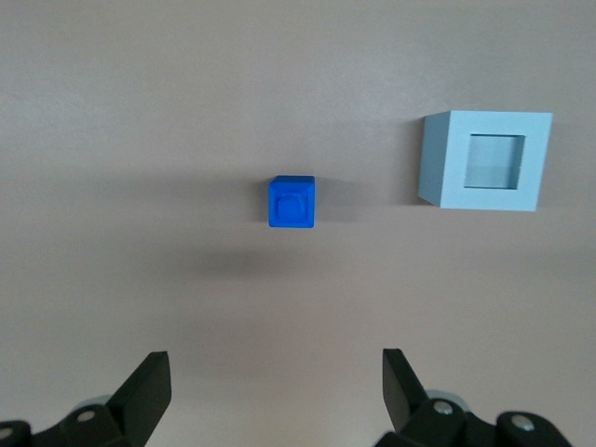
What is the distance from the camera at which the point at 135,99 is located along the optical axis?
40.3 cm

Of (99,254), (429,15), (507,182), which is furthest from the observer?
(99,254)

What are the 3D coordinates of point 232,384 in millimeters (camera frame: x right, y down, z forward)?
(-95, 218, 486)

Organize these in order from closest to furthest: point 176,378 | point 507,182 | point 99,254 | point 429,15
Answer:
point 507,182
point 429,15
point 99,254
point 176,378

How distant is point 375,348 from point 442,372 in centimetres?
9.6

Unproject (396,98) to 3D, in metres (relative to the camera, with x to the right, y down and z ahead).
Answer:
(0.104, -0.139, 0.395)

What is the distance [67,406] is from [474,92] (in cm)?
66.8

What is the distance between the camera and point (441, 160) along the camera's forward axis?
1.129 feet

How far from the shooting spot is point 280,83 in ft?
1.297

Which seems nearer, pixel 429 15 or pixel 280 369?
pixel 429 15

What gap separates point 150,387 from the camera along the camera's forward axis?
120mm

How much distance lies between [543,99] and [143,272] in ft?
1.672

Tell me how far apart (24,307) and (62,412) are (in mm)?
163

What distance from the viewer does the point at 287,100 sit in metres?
0.399

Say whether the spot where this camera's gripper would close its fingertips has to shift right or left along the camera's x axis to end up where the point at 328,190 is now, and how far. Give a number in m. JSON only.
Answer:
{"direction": "right", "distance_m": 0.040}

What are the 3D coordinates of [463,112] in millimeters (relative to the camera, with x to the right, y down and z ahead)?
(146, -101, 323)

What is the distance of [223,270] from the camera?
448 mm

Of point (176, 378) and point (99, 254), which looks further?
point (176, 378)

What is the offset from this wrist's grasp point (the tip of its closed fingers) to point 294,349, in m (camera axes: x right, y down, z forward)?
(0.000, 0.112, 0.316)

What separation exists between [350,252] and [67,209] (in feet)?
1.149

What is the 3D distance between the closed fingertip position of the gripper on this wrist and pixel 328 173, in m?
0.287

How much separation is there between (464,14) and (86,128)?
1.434ft

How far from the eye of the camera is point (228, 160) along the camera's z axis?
1.367ft

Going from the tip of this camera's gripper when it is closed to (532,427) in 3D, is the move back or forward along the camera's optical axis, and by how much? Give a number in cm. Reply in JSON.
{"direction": "back", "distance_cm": 6.8}

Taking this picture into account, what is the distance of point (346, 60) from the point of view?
1.272 feet

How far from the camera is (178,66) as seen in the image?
39.4 cm

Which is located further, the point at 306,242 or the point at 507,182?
the point at 306,242
